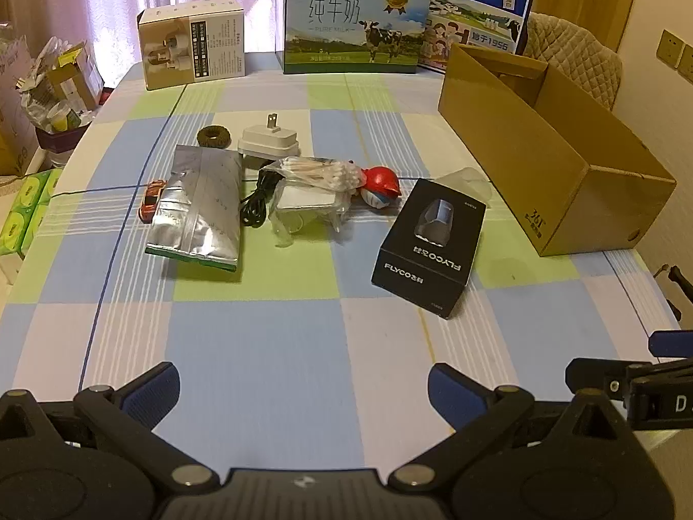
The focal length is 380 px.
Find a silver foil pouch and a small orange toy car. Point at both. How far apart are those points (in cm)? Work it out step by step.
Silver foil pouch: at (194, 226), depth: about 32.9 cm
Small orange toy car: at (143, 212), depth: about 37.8 cm
Difference across the image: about 7.8 cm
Depth difference = 37.8 - 32.9 = 4.9 cm
Distance = sqrt(difference across the image^2 + depth difference^2) = sqrt(7.8^2 + 4.9^2) = 9.2 cm
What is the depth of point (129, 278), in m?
0.337
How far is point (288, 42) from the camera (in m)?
0.586
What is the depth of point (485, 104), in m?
0.440
